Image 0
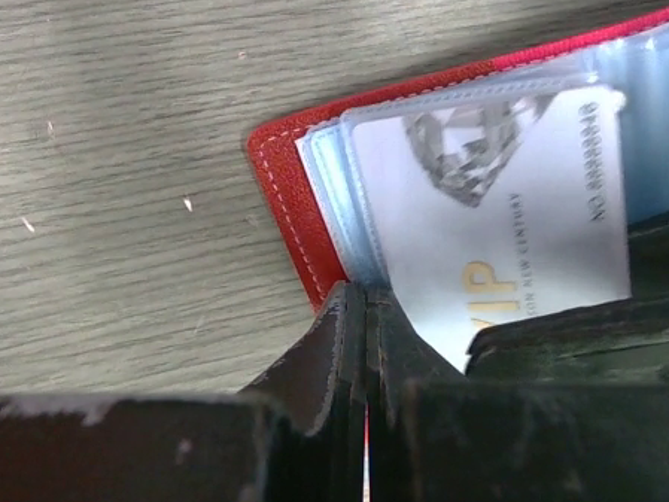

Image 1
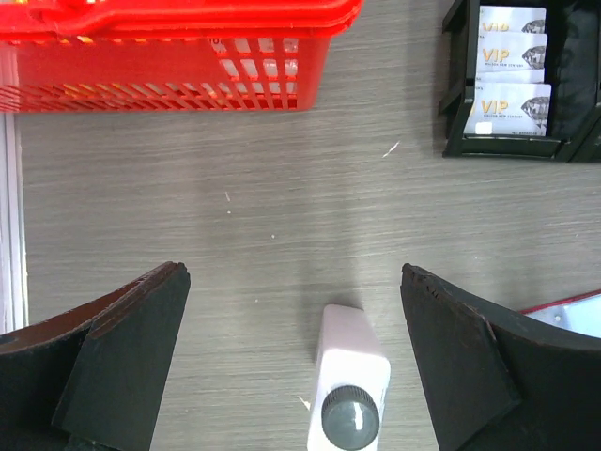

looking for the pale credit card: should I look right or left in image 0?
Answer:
Right
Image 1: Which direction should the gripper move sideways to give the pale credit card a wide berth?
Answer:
Left
